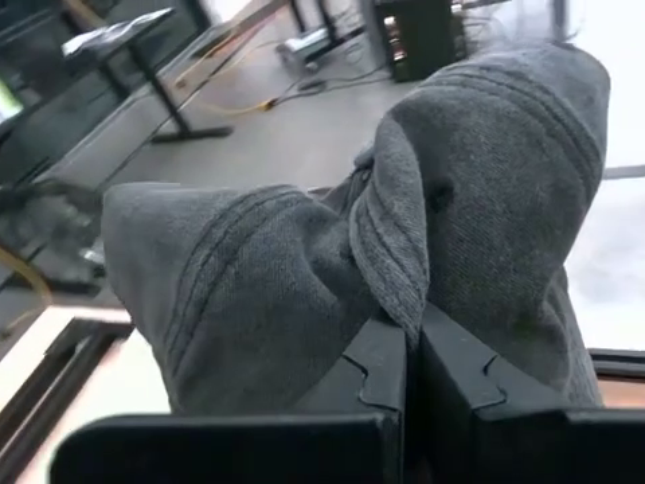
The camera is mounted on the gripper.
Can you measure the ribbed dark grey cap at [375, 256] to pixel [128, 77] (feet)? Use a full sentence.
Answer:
From the ribbed dark grey cap at [375, 256] to pixel [128, 77] it is 16.4 feet.
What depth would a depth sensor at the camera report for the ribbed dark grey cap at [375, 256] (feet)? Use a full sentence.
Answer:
The depth at the ribbed dark grey cap at [375, 256] is 0.3 feet.
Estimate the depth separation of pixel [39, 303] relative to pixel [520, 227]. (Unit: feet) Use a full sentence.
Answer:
Along the optical axis, pixel [39, 303] lies beyond pixel [520, 227] by 7.3 feet.
